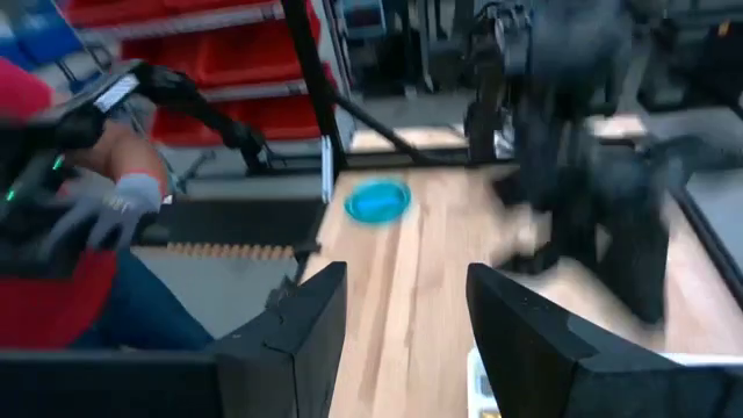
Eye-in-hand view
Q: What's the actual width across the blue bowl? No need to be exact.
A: 155 mm
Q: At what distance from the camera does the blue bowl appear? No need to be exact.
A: 892 mm
